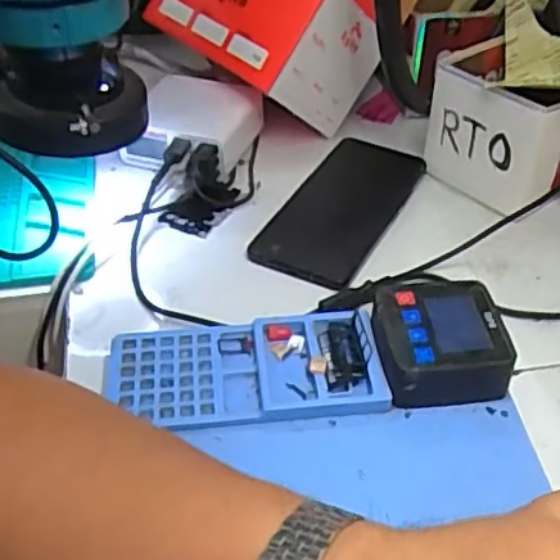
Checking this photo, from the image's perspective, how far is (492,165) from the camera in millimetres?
533

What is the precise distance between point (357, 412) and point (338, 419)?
0.43 inches

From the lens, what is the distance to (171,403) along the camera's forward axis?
0.398m

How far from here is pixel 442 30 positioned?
605 mm

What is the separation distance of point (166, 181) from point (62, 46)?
0.154m

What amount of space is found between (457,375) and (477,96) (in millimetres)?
238

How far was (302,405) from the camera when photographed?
0.387 m

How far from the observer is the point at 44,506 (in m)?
0.279

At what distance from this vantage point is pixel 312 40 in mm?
548

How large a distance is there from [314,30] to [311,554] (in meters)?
0.406

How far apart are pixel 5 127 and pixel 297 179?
0.209 metres

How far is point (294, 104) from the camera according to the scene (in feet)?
1.873

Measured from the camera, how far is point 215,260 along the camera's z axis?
50.2 centimetres

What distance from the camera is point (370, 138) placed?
2.032ft

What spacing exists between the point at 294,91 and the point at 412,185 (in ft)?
0.375

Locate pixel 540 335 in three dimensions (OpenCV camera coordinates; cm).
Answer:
(16.3, 3.5, 44.6)

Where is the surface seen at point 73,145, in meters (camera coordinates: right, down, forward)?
(-0.116, -0.076, 0.432)

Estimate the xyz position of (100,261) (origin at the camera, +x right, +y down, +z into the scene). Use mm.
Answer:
(-115, -12, 490)
